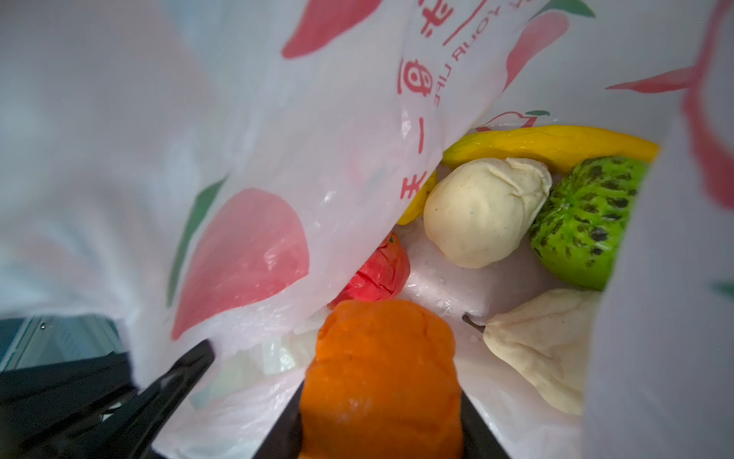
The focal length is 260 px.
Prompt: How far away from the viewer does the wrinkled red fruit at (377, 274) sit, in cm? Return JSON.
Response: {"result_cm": 17.4}

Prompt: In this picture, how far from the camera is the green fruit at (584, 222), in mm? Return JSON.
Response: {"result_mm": 141}

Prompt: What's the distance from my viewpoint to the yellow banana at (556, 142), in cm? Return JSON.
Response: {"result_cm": 17.0}

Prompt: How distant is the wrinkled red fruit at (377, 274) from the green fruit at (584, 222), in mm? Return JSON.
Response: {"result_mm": 121}

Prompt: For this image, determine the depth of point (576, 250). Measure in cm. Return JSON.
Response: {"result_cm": 14.3}

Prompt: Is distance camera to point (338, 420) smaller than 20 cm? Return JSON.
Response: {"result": true}

